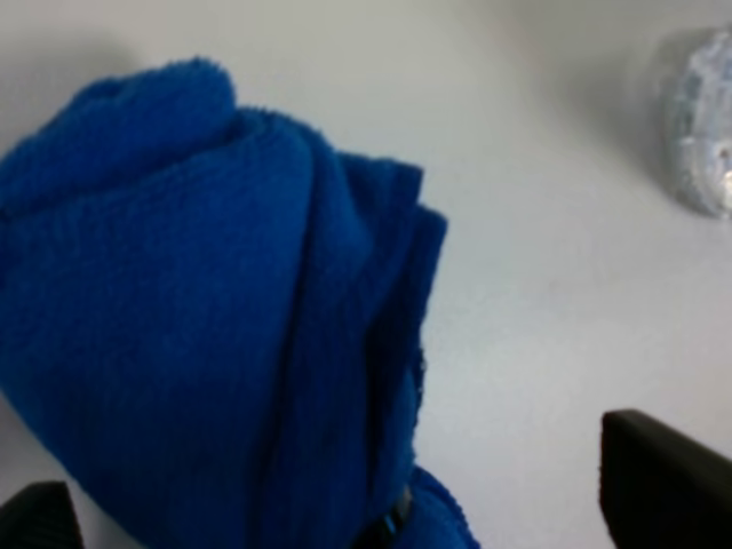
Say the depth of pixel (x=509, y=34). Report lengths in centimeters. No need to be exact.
~18 cm.
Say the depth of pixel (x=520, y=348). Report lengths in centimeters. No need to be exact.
~18 cm.
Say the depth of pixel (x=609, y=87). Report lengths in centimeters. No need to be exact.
~18 cm.
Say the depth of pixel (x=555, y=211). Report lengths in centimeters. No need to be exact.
~18 cm.
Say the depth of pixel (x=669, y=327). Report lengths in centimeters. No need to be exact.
~19 cm.
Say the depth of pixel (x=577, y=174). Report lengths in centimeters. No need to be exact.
~18 cm.
